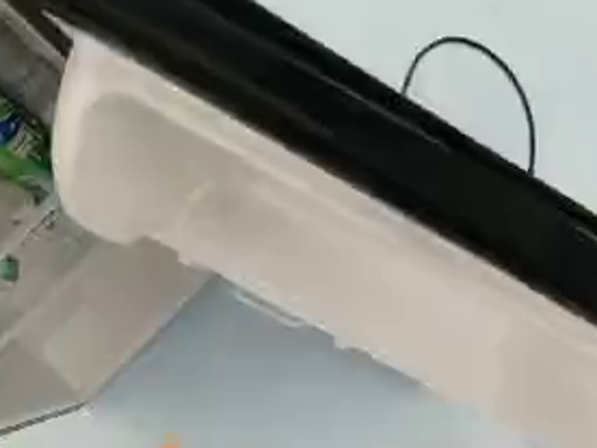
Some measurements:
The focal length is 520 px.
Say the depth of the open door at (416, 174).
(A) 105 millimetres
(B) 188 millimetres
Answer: B
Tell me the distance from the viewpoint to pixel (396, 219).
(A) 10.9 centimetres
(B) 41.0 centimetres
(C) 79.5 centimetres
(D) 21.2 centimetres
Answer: D
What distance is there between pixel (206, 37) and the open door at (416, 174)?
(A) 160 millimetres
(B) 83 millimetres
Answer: B
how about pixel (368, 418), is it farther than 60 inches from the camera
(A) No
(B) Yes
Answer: A
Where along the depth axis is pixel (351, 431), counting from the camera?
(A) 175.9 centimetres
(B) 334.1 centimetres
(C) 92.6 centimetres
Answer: C
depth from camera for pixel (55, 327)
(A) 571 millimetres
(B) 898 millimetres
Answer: B
